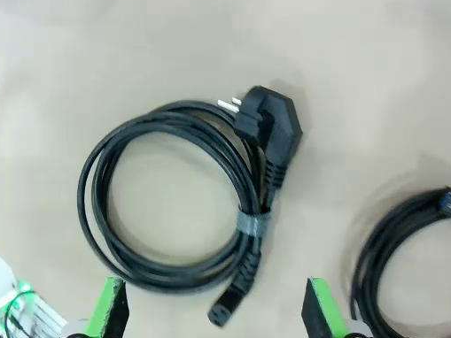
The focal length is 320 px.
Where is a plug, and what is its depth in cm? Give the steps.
Pixel: (268, 123)
Opposite edges: (251, 143), (297, 116)
Apparent size = √((297 − 251)² + (143 − 116)²) = 53 px
True size ≈ 3.3 cm
Distance = focal length × true size / apparent size = 320 × 3.3 / 53 = 19.9 cm
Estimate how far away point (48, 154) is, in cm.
28.3
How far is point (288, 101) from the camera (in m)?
0.180
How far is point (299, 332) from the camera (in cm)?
23.6
